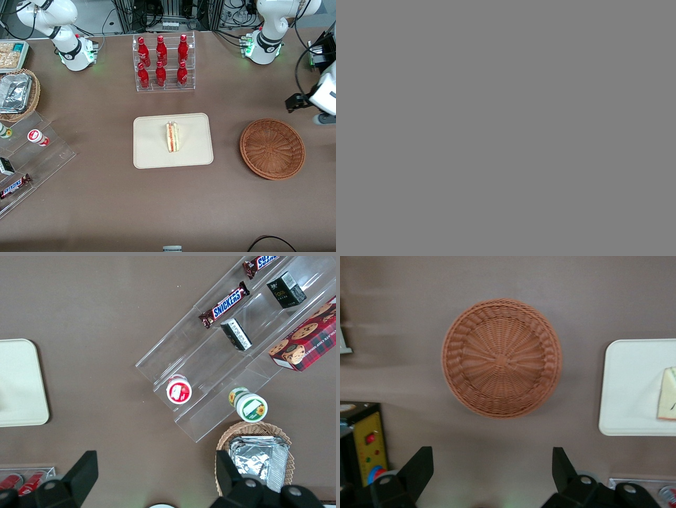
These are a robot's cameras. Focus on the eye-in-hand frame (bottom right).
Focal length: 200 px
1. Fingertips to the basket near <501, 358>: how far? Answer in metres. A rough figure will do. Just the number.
0.39
